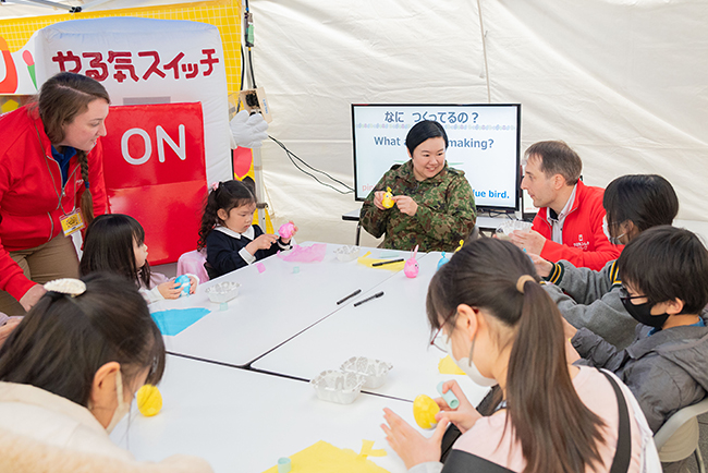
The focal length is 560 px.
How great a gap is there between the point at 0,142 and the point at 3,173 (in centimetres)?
12

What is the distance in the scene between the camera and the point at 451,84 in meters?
4.32

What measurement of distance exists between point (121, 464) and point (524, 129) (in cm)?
394

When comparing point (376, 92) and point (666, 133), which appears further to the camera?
point (376, 92)

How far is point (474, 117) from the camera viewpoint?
12.3ft

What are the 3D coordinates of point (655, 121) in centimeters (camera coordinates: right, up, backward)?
(204, 78, -379)

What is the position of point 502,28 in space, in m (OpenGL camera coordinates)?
(1.07, 1.49, -4.02)

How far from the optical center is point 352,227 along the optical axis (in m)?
5.36

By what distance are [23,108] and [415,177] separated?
75.9 inches

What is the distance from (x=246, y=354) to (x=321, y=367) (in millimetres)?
250

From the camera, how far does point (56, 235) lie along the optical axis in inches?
97.3

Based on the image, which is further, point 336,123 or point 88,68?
point 336,123

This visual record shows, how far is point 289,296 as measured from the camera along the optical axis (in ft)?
7.11

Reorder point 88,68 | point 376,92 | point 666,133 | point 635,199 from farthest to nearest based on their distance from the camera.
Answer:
point 376,92 > point 666,133 > point 88,68 > point 635,199

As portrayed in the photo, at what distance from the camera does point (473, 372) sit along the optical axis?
1.10 meters

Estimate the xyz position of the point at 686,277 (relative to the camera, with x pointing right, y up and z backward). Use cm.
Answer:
(82, -10, -138)

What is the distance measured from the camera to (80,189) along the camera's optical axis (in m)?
2.54

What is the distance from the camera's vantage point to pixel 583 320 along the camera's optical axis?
5.80 ft

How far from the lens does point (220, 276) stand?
2.64m

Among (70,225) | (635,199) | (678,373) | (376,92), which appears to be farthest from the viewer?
(376,92)

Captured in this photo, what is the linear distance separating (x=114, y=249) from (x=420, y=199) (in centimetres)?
161

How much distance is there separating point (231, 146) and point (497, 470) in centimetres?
319

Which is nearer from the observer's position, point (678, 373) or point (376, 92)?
point (678, 373)
